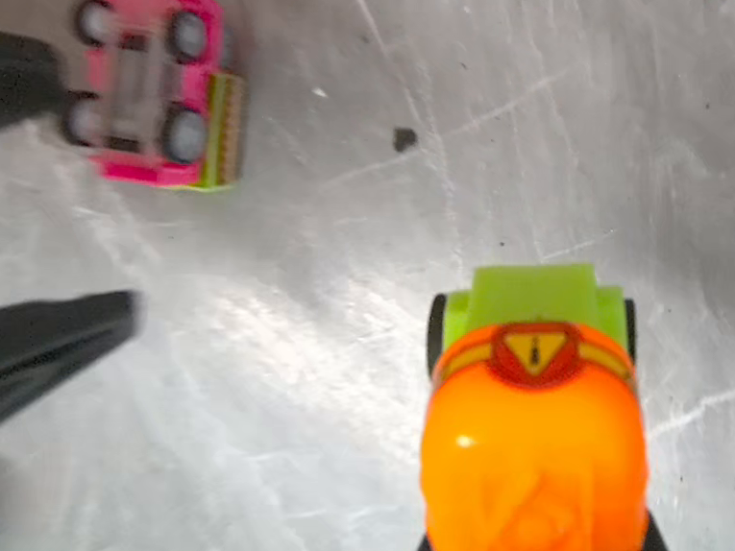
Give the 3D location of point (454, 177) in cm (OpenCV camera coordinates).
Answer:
(2.4, -2.6, 17.8)

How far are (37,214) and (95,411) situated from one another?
0.187 feet

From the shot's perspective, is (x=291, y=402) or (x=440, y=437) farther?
(x=291, y=402)

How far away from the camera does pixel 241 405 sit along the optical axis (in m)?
0.211

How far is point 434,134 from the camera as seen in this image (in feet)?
0.584

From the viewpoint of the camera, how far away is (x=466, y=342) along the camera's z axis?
7.8cm

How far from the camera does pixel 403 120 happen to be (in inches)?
7.10

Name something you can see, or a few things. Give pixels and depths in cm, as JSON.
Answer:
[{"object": "orange-domed green car", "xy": [536, 461], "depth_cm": 7.0}]

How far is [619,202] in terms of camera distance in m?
0.164

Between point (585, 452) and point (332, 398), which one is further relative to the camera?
point (332, 398)

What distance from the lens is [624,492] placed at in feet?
0.224

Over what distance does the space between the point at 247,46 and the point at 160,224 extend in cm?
5.5

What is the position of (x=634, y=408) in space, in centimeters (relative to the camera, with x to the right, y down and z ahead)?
(2.9, 1.4, 6.9)

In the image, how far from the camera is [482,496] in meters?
0.074

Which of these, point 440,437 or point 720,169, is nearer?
point 440,437

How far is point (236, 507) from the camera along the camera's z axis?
21.7 cm

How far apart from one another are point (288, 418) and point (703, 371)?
0.118 metres

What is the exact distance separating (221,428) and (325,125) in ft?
0.290
